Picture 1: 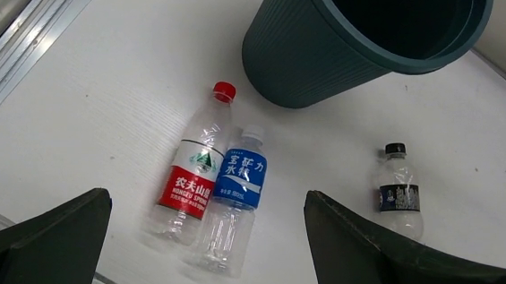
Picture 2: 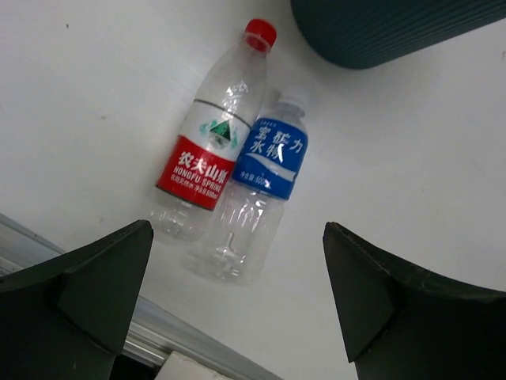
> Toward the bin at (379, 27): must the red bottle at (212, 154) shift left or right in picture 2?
right
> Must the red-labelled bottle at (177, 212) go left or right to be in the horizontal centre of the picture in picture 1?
right
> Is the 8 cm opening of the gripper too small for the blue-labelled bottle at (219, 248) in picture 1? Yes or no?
No.
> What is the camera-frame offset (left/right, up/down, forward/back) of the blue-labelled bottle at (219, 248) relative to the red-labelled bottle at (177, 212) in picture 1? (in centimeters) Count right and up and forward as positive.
(5.2, -6.0, 6.4)
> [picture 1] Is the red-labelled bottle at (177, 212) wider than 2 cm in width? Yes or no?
Yes.
